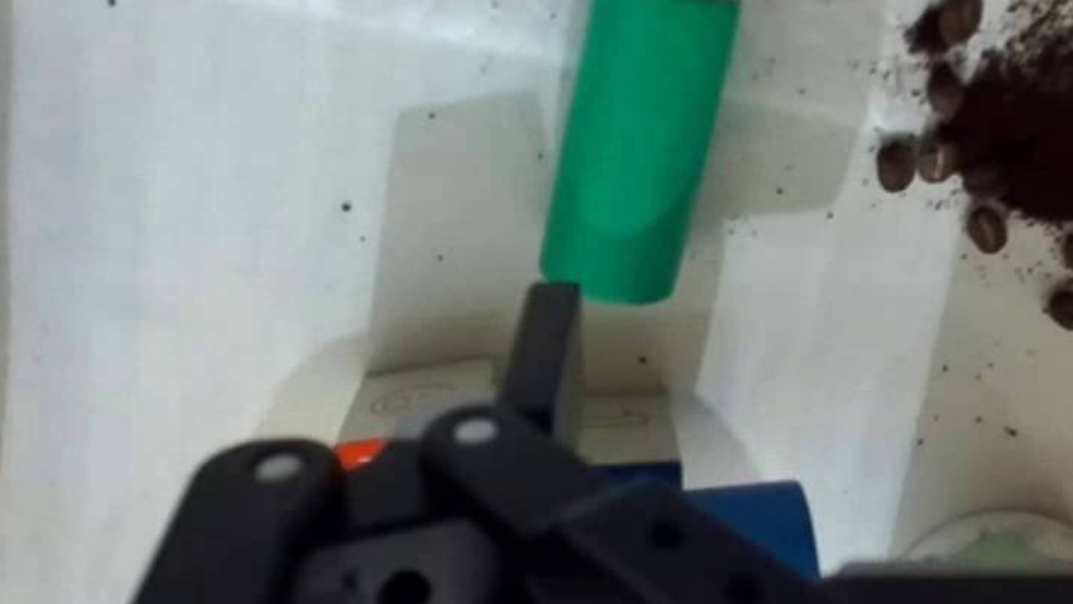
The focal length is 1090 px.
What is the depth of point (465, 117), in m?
0.224
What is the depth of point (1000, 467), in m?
0.259
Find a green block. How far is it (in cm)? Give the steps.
Pixel: (641, 137)
Edges: (563, 127), (705, 159)
Span in the image = sqrt((705 - 563)^2 + (159 - 127)^2) = 146 px
Physical span: about 2.7 cm
Depth = focal length * physical span / span in the image = 1090 * 2.7 / 146 = 20.2 cm
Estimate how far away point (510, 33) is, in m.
0.219
